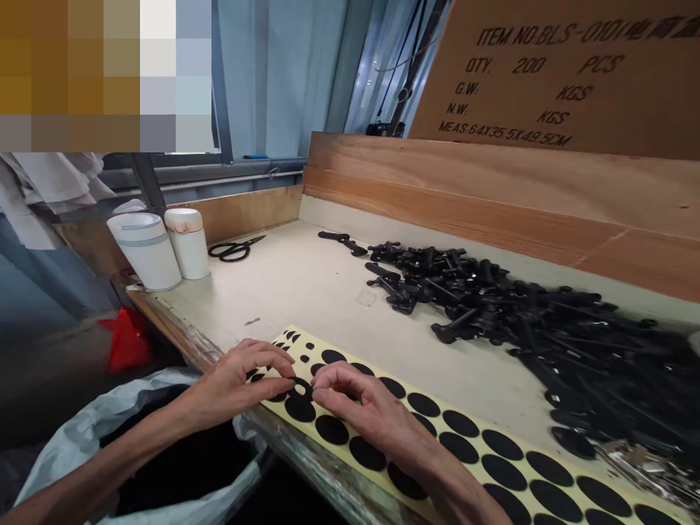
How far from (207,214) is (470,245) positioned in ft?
2.089

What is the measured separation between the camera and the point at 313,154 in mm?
665

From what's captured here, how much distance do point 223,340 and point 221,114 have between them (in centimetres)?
65.3

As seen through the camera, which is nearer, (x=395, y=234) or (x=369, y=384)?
(x=369, y=384)

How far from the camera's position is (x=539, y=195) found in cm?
52.2

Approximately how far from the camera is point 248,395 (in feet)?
0.644

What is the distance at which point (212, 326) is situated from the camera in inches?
13.42

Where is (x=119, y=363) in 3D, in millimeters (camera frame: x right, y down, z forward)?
(-648, 387, 511)

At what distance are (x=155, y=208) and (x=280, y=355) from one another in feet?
1.295

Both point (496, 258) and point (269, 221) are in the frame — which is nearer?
point (496, 258)

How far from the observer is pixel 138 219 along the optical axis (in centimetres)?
28.5

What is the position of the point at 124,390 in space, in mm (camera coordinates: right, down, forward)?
(-411, 317, 334)

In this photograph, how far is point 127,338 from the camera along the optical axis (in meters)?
0.481

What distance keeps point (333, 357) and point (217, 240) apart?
481mm

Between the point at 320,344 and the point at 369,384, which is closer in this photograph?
the point at 369,384

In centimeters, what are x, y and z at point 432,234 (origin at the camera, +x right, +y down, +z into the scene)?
(20.5, -9.8, 66.6)

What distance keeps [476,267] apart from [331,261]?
327 millimetres

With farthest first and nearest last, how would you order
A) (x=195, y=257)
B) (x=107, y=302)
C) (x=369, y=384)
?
(x=107, y=302), (x=195, y=257), (x=369, y=384)

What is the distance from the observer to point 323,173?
0.686 metres

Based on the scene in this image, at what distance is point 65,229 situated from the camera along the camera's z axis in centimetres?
26.5

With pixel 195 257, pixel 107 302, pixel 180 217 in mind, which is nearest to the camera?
pixel 180 217

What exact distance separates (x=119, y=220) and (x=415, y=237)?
2.153ft

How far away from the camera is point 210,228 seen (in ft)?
1.665
